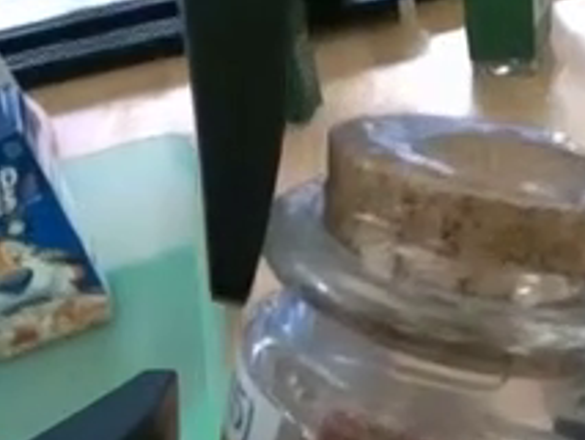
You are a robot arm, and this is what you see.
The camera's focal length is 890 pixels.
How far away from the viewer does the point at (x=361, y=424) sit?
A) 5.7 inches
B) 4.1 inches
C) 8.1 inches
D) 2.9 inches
D
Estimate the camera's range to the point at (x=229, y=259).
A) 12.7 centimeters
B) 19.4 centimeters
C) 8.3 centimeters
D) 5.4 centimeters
C
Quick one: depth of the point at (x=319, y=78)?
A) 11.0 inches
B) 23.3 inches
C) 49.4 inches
B
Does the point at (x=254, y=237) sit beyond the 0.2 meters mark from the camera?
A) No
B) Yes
A
